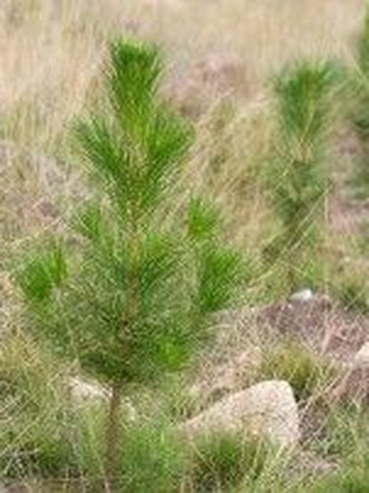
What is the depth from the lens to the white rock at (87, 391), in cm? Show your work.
Edges: (66, 383), (109, 397)
Real span parallel to the image plane: about 12.2 cm
Apparent span = sqrt((109 - 66)^2 + (397 - 383)^2) = 45 px
Focal length: about 1160 px
Depth = focal length * real span / apparent span = 1160 * 12.2 / 45 = 314.5 cm
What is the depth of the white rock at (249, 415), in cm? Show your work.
Edges: (183, 424), (298, 441)
Real span parallel to the image plane: about 31.8 cm
Apparent span = sqrt((298 - 183)^2 + (441 - 424)^2) = 116 px
Depth = focal length * real span / apparent span = 1160 * 31.8 / 116 = 318.0 cm
